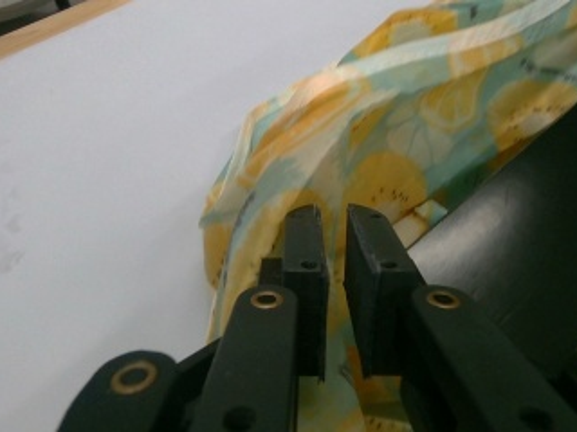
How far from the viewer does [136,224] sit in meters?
0.196

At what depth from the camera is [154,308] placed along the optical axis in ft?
0.556

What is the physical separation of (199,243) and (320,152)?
109 millimetres

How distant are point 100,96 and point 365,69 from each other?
0.206 metres

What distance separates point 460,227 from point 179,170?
15.0 cm

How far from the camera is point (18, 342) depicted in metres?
0.165

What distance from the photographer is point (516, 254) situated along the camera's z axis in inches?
4.43

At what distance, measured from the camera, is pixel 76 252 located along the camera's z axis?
0.620 ft

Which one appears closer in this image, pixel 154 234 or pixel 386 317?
pixel 386 317

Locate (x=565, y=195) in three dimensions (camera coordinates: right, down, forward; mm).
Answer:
(88, -7, 123)

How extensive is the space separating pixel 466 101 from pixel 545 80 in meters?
0.053

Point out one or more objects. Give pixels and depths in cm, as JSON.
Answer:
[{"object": "cloth", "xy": [379, 117], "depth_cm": 12.3}, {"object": "box", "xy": [568, 236], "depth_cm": 11.5}]

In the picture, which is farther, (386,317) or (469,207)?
(469,207)

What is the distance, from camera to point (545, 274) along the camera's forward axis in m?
0.109

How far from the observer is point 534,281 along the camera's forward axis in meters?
0.108

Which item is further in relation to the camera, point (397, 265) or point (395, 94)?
point (395, 94)

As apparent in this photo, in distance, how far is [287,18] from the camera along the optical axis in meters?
0.292

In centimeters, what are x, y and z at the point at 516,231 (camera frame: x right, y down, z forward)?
(6.9, 0.5, 11.7)
